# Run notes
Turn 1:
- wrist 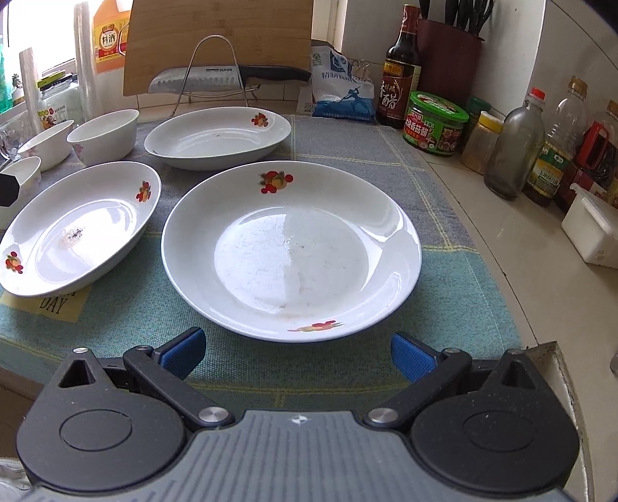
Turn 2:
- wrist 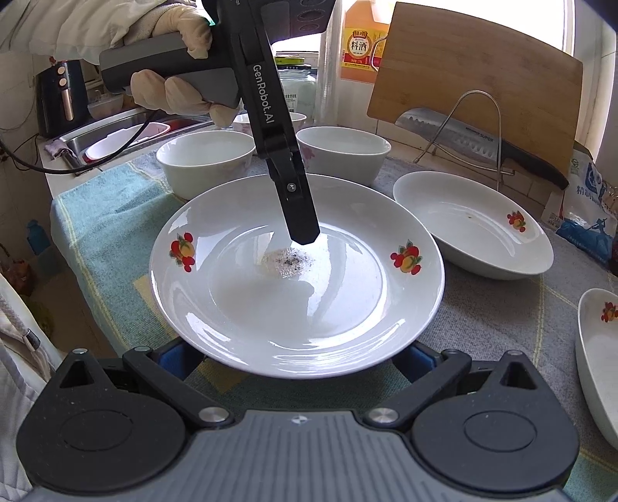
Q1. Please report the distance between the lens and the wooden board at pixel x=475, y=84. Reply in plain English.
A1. The wooden board at pixel x=475, y=84 appears at a camera distance of 12.8 inches.

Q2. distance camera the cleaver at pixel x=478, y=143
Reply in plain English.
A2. From the lens, the cleaver at pixel x=478, y=143 is about 13.7 inches away.

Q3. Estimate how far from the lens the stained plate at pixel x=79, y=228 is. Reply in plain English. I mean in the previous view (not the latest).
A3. Along the camera's viewing axis, the stained plate at pixel x=79, y=228 is 8.5 inches out.

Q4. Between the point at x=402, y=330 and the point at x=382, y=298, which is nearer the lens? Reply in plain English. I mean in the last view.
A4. Measured from the camera, the closer of the point at x=382, y=298 and the point at x=402, y=330 is the point at x=402, y=330.

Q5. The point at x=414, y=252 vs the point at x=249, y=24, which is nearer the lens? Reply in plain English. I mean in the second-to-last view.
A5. For the point at x=414, y=252 versus the point at x=249, y=24, closer to the camera is the point at x=414, y=252.

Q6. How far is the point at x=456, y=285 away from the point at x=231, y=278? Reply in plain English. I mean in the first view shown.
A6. The Euclidean distance from the point at x=456, y=285 to the point at x=231, y=278 measures 7.0 inches.

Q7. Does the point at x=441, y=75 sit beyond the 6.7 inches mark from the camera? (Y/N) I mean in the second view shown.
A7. Y

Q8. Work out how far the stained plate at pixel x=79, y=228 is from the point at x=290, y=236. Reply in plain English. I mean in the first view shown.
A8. The estimated distance from the point at x=290, y=236 to the stained plate at pixel x=79, y=228 is 8.1 inches.

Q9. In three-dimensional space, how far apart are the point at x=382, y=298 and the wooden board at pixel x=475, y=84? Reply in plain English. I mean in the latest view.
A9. The 3D distance between the point at x=382, y=298 and the wooden board at pixel x=475, y=84 comes to 16.4 inches.

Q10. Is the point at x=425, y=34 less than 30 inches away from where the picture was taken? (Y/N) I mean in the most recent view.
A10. Y

